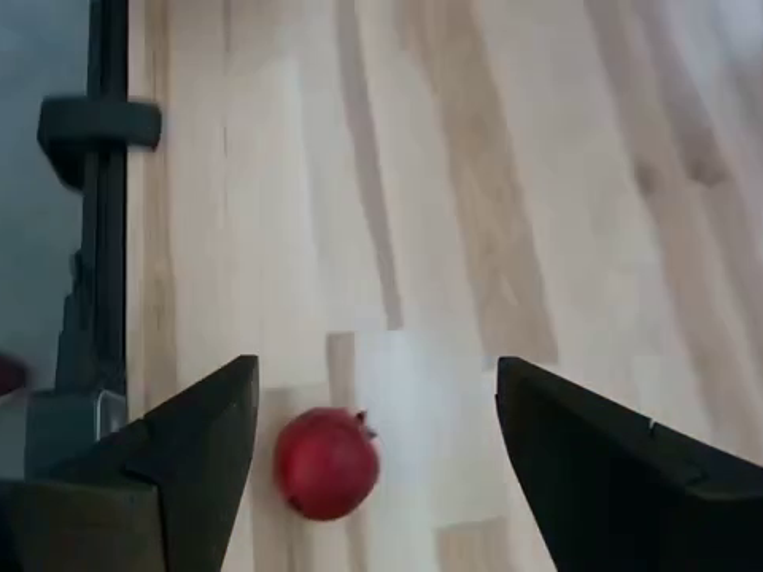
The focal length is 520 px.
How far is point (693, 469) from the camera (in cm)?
6.0
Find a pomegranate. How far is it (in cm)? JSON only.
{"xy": [329, 463], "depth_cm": 21.2}
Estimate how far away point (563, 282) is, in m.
0.31
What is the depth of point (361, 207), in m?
0.29
